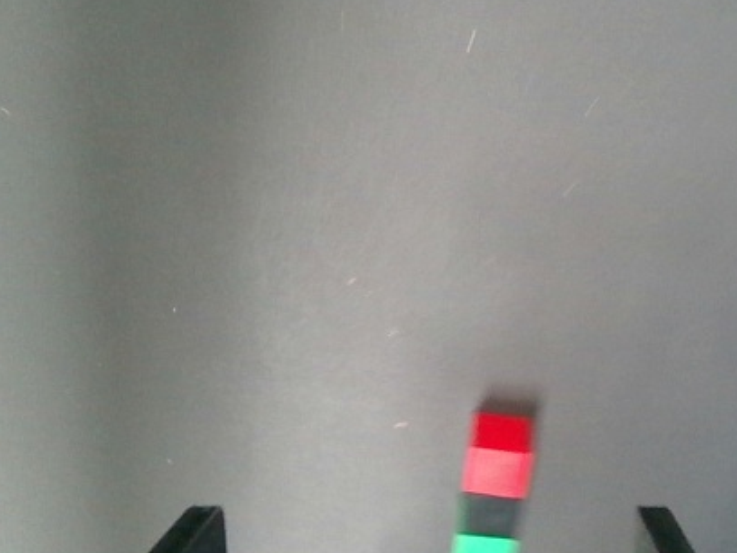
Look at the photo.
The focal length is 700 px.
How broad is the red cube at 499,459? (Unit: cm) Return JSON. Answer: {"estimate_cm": 3.7}
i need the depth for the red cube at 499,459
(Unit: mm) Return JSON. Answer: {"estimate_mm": 398}
